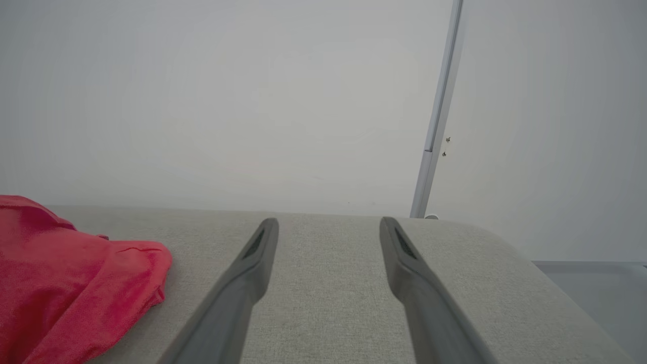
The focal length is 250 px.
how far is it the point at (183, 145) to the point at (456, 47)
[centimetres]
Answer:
66.9 cm
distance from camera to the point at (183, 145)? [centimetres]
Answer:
58.1 cm
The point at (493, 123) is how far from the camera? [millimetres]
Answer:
656 mm
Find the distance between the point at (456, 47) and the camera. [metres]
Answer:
0.570 m
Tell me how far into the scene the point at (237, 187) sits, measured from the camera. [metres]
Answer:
0.628 m
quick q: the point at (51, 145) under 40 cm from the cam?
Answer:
no
